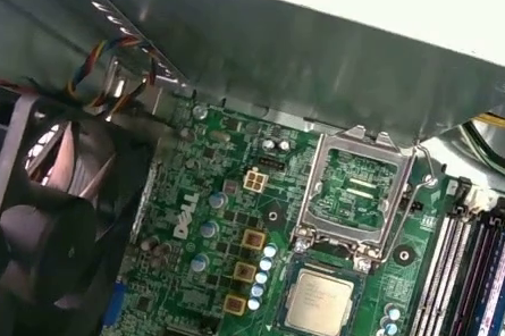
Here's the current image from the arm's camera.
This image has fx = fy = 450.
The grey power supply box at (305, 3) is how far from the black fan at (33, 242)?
~105mm
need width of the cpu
~34mm
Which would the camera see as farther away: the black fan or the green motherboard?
The green motherboard
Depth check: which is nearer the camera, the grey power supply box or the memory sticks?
The grey power supply box
